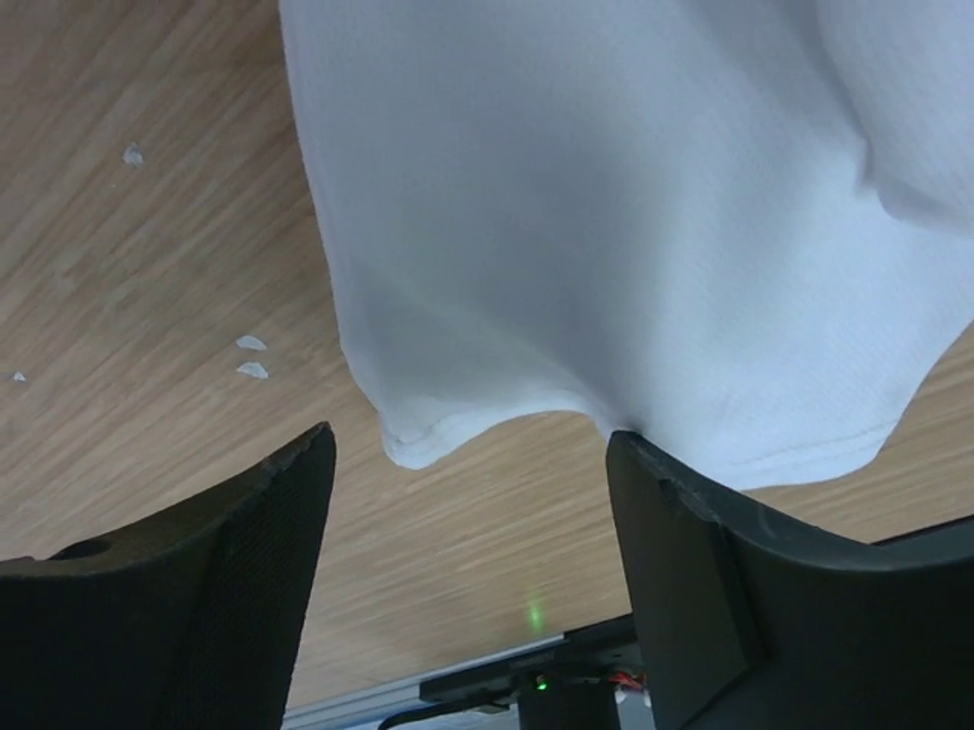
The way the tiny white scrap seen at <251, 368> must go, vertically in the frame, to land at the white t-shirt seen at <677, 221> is up.
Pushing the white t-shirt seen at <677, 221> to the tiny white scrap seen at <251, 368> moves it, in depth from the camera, farther
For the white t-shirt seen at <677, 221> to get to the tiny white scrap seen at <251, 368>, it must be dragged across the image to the left.
